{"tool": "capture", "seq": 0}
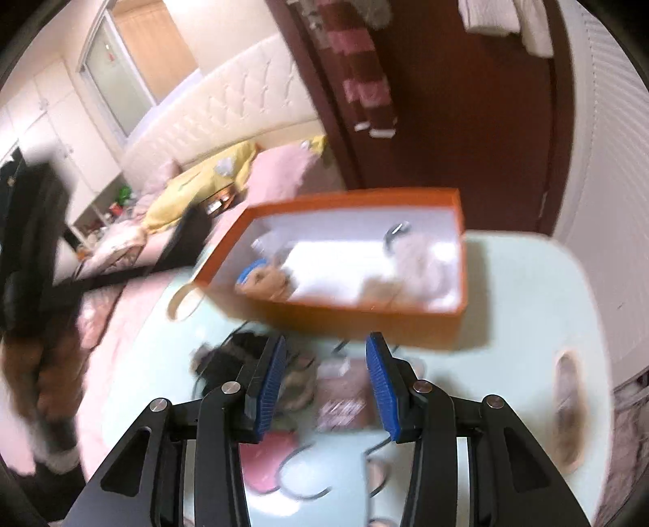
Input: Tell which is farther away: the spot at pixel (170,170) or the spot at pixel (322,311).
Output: the spot at pixel (170,170)
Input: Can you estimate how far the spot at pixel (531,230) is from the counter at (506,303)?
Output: 77.7 centimeters
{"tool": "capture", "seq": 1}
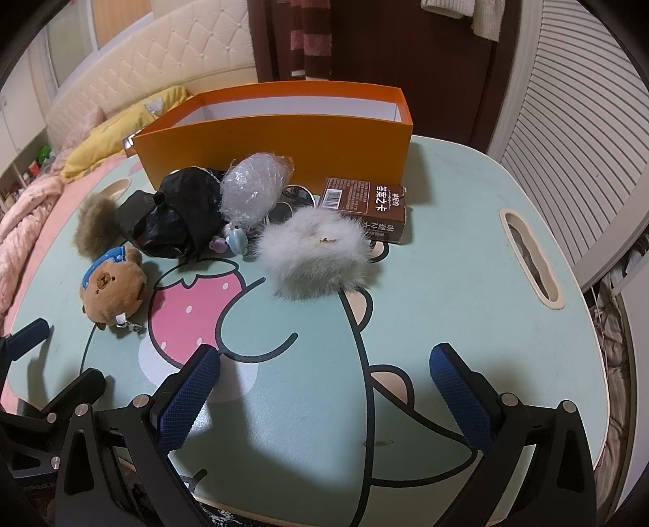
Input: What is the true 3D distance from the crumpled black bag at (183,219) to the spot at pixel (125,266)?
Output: 4.8 centimeters
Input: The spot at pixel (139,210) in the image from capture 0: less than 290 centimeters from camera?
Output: yes
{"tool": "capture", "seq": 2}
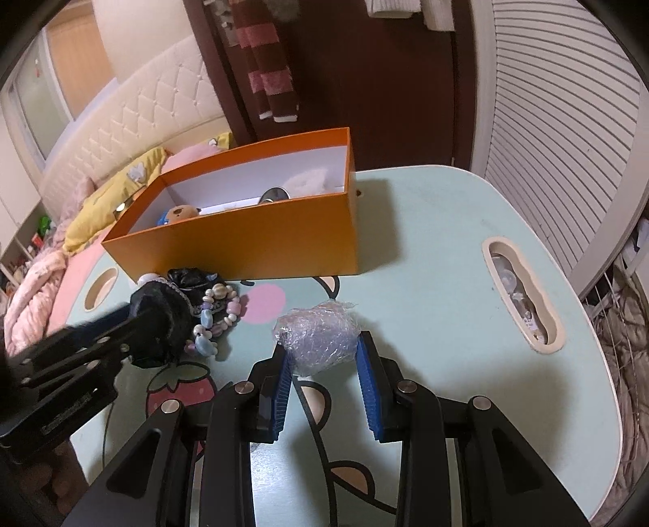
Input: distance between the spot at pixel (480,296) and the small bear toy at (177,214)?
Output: 29.4 centimeters
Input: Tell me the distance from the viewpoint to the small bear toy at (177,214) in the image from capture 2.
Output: 23.4 centimeters
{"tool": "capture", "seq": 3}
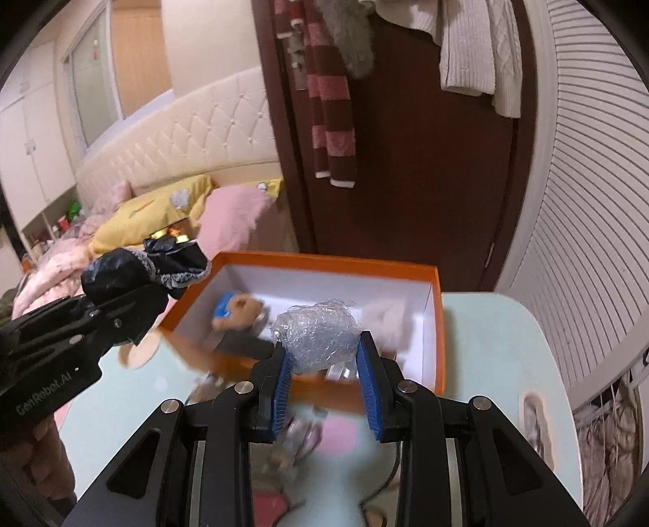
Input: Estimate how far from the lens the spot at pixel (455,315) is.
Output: 25.3 centimeters
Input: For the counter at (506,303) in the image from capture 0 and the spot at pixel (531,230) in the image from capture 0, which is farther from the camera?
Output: the spot at pixel (531,230) in the image from capture 0
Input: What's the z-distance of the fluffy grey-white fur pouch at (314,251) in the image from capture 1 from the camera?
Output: 11.6 centimeters
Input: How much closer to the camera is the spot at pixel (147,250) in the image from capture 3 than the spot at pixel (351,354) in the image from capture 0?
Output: 7.1 centimeters
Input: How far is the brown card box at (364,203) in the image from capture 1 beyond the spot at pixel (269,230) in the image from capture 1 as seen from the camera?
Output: 2.2 centimeters
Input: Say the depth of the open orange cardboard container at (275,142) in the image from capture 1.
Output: 14.9 centimeters
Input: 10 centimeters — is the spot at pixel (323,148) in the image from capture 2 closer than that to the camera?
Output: no
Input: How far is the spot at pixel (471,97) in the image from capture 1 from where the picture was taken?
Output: 52.9 centimeters
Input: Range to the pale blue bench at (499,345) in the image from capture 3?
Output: 21.2 centimeters
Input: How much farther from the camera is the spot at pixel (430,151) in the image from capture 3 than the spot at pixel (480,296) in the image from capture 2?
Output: 46.1 centimeters
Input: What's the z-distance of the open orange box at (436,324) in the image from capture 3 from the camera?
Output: 18.1 centimeters
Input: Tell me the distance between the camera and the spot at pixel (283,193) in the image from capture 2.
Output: 17.7 centimeters
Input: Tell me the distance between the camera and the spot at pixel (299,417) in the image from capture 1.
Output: 9.6 centimeters
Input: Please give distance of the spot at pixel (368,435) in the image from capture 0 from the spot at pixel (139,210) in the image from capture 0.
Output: 177.4 centimeters
